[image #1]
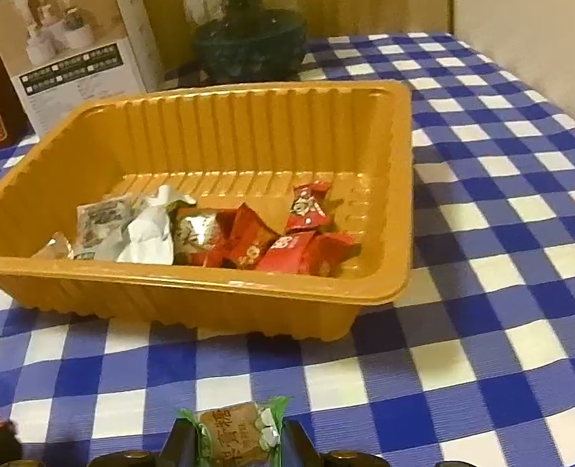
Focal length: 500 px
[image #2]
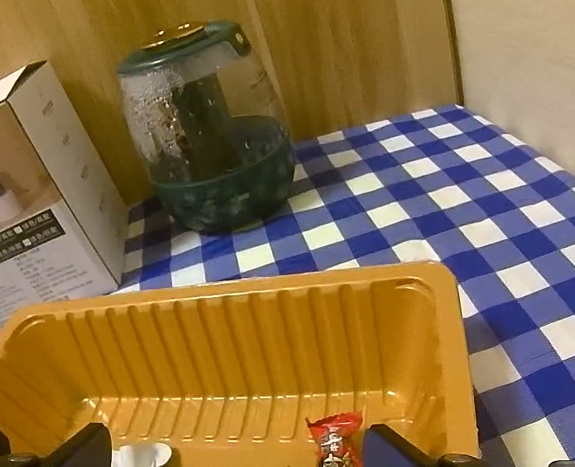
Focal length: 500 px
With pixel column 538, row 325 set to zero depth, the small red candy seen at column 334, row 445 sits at -5.4 cm.
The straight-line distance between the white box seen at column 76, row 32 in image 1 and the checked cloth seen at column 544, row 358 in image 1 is 47.3 cm.
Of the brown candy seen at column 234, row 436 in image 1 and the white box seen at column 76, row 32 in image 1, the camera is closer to the brown candy.
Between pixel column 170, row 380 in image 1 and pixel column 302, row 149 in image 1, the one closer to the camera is pixel column 170, row 380 in image 1.
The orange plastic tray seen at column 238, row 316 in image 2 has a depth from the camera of 26.3 cm.
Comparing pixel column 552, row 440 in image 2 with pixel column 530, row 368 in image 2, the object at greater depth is pixel column 530, row 368 in image 2.
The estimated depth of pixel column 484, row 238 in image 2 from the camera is 34.9 cm.
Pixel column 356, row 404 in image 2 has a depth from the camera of 26.2 cm.
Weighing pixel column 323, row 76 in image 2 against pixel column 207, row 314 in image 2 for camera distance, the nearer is pixel column 207, row 314 in image 2.
